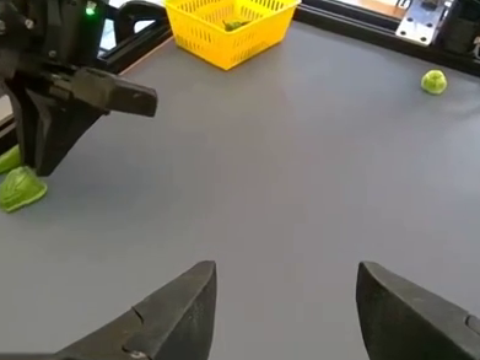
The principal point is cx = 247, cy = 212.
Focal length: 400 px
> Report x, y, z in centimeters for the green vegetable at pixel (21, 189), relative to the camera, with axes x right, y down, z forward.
(-18.6, -1.9, 32.4)
